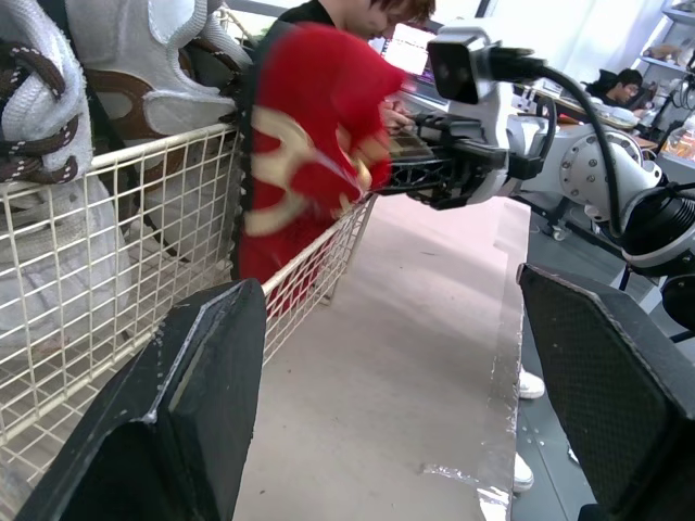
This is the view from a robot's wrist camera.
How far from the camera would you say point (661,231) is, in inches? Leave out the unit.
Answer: 12.0
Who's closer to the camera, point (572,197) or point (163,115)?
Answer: point (163,115)
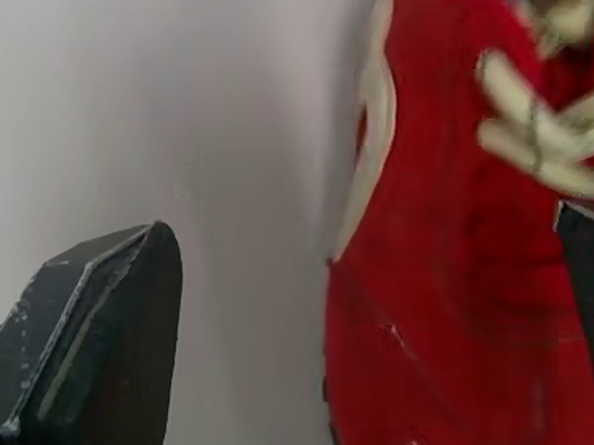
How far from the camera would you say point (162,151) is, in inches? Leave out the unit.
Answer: 6.3
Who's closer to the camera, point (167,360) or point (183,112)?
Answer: point (167,360)
